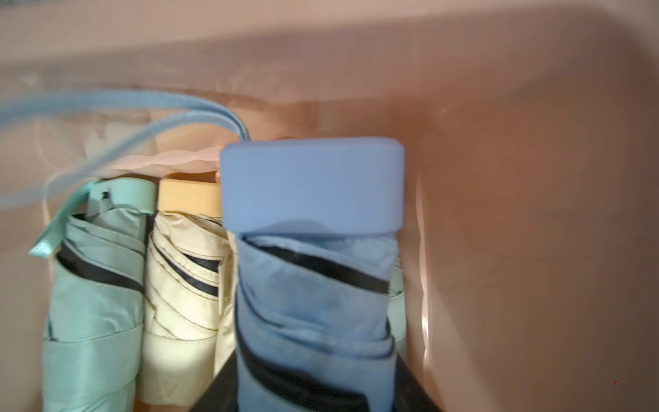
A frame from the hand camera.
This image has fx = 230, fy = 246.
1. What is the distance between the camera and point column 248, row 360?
6.1 centimetres
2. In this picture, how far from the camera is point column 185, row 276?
16.3 centimetres
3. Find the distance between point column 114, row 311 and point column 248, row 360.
15.1 centimetres
